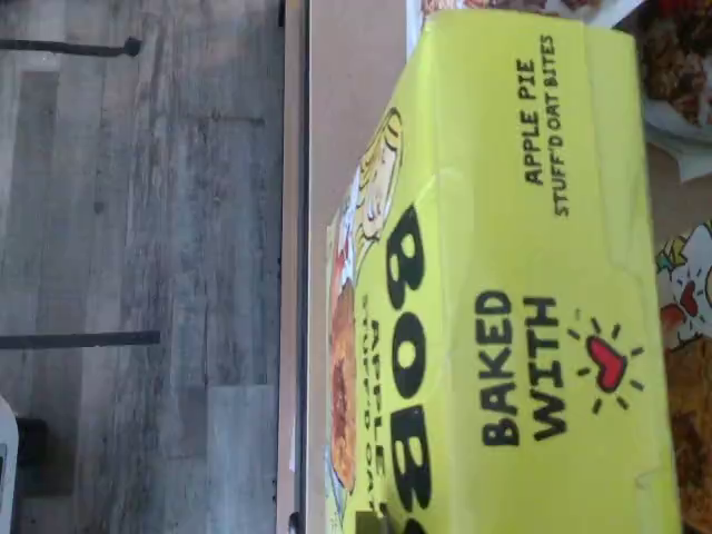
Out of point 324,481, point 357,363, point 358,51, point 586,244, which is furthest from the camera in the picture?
point 358,51

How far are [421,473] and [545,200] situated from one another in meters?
0.060

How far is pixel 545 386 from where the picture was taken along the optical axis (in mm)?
126

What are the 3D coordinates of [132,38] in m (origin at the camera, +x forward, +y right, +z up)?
(1.092, -0.376, 0.389)

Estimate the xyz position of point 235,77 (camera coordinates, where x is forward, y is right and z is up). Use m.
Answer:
(1.099, -0.212, 0.329)

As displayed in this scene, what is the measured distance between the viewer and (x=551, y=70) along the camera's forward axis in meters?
0.144

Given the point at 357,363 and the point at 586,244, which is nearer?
the point at 586,244

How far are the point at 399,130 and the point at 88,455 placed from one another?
2.945 feet

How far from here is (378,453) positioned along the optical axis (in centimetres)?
16.5

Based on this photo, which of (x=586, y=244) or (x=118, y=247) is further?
(x=118, y=247)

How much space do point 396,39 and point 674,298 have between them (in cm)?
17.0

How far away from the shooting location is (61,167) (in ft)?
3.348

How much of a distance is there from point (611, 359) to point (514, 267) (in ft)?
0.083

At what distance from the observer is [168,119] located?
1.064 metres

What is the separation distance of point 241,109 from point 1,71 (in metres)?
0.372

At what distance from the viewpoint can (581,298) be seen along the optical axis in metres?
0.131

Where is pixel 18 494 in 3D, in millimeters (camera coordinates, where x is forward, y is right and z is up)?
(899, -463, -287)

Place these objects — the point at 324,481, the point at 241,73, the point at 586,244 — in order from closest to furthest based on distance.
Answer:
the point at 586,244 < the point at 324,481 < the point at 241,73

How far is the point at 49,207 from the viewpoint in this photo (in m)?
1.002

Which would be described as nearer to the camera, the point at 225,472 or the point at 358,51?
the point at 358,51

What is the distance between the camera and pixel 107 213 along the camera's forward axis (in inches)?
39.83

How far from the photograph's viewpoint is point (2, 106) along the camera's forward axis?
3.391 ft

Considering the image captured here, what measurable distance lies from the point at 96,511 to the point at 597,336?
92.7 centimetres
